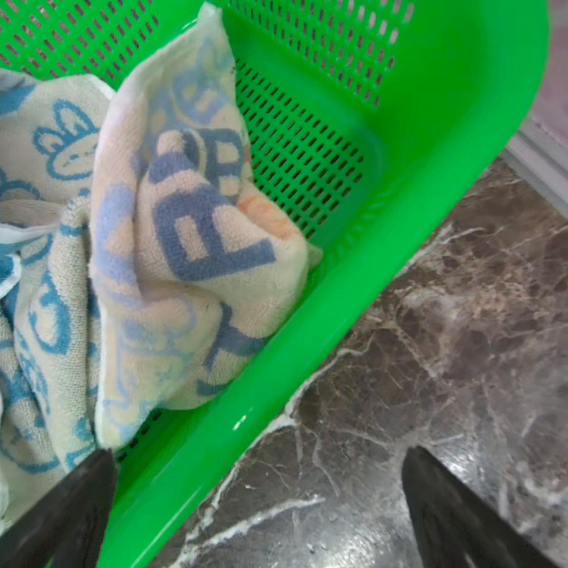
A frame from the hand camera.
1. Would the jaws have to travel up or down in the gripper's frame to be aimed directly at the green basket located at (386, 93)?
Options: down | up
up
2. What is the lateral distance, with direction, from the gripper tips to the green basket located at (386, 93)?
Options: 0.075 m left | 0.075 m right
0.075 m right
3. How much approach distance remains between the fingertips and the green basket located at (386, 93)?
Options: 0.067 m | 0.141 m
0.141 m
